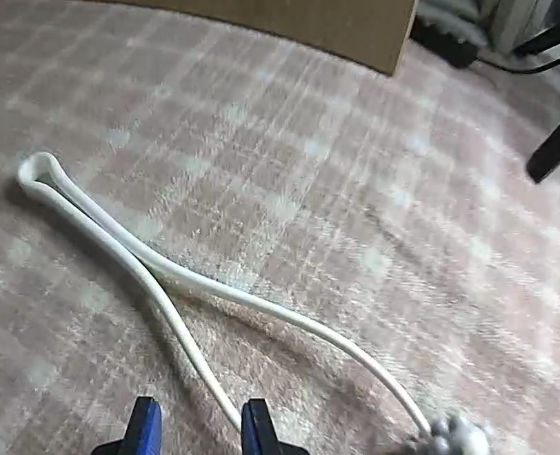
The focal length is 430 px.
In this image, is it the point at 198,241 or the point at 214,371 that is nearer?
the point at 214,371

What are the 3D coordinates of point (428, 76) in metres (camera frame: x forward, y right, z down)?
(0.297, 0.116, -0.117)

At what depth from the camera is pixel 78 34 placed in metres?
0.31

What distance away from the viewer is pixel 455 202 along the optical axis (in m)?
0.24

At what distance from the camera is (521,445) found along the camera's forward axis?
16.6 cm

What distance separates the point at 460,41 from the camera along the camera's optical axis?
305 mm

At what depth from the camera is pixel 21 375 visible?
0.537 ft

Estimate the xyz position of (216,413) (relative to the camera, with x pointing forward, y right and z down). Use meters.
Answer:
(0.166, -0.025, 0.078)

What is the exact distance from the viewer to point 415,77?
294 millimetres

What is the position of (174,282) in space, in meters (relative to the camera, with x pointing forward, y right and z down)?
(0.196, -0.050, 0.026)

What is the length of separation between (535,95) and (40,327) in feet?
1.31

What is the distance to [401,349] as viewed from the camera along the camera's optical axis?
0.19 metres

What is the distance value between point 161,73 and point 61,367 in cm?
20.5

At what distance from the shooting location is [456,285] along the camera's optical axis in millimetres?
208

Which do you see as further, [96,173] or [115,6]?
[115,6]

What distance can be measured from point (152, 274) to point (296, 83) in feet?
0.53

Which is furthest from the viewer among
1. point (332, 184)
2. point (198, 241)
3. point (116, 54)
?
point (116, 54)

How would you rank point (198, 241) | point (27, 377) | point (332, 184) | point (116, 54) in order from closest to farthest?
point (27, 377)
point (198, 241)
point (332, 184)
point (116, 54)

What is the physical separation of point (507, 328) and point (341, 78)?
0.19m

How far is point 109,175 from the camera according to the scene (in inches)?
8.96

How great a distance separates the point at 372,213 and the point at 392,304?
51 mm

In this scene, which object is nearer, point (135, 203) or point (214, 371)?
point (214, 371)

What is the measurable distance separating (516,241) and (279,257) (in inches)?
5.69
